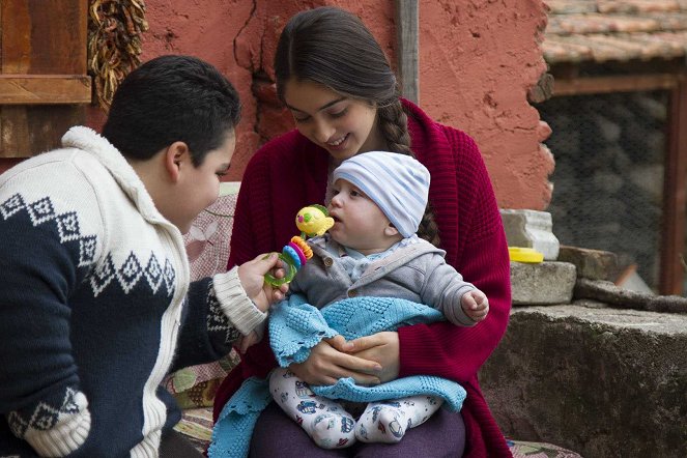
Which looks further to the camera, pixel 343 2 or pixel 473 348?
pixel 343 2

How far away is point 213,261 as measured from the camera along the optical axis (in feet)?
13.0

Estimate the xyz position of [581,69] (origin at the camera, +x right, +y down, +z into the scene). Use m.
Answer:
(1.83, -1.22, 8.65)

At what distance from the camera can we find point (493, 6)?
4.98 metres

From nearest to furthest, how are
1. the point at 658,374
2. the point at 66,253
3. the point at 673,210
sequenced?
the point at 66,253 < the point at 658,374 < the point at 673,210

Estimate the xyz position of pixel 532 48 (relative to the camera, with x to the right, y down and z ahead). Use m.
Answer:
(0.85, -0.82, 5.12)

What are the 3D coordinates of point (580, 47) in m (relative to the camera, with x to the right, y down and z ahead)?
(1.68, -1.29, 8.02)

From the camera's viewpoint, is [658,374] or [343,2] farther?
[343,2]

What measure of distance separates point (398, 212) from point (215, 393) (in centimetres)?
141

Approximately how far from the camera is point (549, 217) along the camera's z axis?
514 centimetres

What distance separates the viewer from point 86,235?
2.26 m

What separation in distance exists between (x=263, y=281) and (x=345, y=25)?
30.0 inches

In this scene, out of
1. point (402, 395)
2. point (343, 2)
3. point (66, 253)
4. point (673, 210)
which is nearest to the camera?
point (66, 253)

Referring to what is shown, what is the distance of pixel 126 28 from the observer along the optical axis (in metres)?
4.16

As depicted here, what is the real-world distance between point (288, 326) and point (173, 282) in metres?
0.50

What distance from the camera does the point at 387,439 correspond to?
2781 millimetres

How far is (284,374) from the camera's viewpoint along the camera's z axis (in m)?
2.97

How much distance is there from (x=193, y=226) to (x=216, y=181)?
55.6 inches

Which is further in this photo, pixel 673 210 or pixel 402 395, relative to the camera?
pixel 673 210

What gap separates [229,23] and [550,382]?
6.30 feet

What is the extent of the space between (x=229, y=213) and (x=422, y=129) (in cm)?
99

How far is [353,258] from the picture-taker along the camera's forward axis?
118 inches

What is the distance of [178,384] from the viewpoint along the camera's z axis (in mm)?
3947
